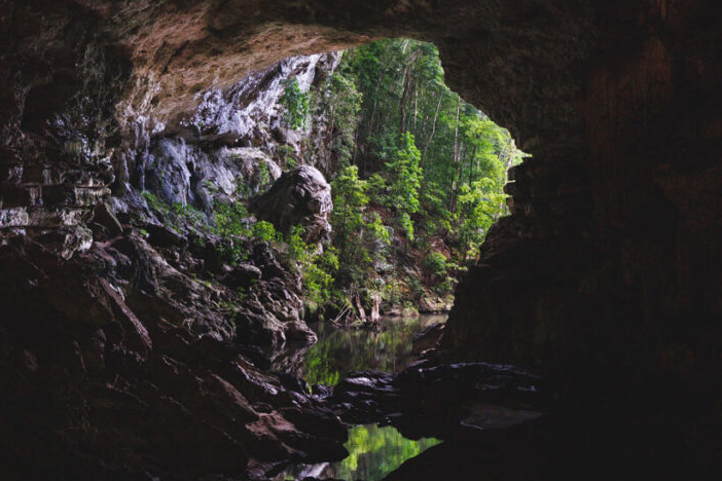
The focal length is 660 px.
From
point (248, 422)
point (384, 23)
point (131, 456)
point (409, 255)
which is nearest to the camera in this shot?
point (131, 456)

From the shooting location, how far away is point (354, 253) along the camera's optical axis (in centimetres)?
2438

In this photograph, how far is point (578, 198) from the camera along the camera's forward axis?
1192cm

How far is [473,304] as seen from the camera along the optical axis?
44.4 feet

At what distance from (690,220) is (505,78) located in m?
4.62

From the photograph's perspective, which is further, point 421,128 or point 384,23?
point 421,128

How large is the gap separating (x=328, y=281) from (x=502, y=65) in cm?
1081

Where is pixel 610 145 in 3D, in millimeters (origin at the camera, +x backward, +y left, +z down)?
(-9673, -3494, -1346)

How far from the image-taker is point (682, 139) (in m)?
7.74

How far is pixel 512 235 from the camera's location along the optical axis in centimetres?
1382

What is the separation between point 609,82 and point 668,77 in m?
1.20

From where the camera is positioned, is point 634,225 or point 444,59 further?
point 444,59

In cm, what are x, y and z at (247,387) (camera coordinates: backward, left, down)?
(-962, 168, 216)

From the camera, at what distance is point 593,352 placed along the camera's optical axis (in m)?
11.0

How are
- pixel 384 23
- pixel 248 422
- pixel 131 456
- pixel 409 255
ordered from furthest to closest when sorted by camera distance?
pixel 409 255
pixel 384 23
pixel 248 422
pixel 131 456

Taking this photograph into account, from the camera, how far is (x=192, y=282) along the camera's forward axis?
573 inches

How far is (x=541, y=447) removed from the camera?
9152mm

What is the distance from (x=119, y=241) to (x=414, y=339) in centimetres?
856

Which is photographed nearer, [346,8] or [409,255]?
[346,8]

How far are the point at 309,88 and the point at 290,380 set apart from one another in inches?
583

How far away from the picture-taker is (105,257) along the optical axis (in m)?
11.8

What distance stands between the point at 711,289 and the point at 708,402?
1.26 m

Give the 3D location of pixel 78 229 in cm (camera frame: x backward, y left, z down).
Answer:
(-991, 438, -17)
